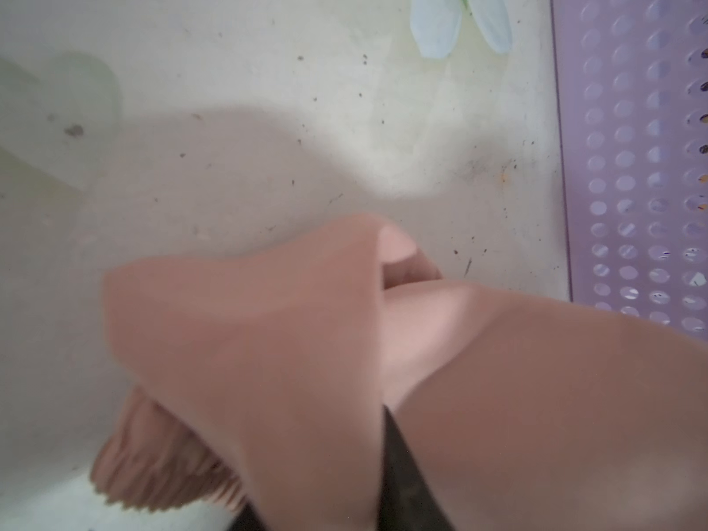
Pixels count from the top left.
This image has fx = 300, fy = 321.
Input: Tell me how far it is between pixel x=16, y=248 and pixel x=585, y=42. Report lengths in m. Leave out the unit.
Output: 0.300
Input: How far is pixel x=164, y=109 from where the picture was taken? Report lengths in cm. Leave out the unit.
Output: 8.6
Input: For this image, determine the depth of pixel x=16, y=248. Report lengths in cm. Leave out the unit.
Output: 7.1
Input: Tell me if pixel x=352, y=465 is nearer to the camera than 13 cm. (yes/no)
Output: Yes
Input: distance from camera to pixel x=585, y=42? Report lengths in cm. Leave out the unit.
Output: 19.8
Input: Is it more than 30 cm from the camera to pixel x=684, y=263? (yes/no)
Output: No
